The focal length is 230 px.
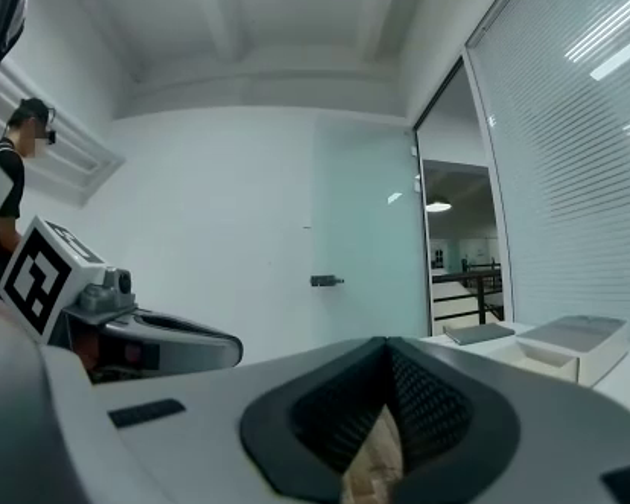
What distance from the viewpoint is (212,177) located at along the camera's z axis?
5.943ft

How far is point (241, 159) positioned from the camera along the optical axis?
180.2cm

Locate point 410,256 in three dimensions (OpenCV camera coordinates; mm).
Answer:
(713, 44, 1636)

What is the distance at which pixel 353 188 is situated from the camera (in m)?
1.694

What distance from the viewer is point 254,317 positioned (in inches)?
67.32

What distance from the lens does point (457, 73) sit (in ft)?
3.296

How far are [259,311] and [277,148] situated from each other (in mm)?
1248

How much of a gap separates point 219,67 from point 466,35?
2.316 m

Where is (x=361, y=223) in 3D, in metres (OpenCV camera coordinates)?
(0.337, -0.214, 1.667)

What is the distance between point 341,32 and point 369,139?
132.9 cm

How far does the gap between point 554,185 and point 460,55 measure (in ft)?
3.429

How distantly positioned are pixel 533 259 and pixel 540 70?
74.4 centimetres

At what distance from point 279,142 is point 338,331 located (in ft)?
4.986

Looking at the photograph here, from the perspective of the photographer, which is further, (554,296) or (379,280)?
(379,280)

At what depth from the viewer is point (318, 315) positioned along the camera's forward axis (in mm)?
1631

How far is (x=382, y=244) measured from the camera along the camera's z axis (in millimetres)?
1647

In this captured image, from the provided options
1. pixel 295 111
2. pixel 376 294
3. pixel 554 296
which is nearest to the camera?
pixel 554 296

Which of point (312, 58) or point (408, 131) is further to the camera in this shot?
point (312, 58)

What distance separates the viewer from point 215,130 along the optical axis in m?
1.846

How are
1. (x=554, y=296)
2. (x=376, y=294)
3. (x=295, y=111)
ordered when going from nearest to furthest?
(x=554, y=296), (x=376, y=294), (x=295, y=111)

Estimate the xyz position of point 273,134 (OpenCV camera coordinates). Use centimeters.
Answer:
(-38.3, -94.5, 179.7)

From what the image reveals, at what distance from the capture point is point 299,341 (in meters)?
1.661

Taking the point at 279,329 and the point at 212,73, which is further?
the point at 212,73
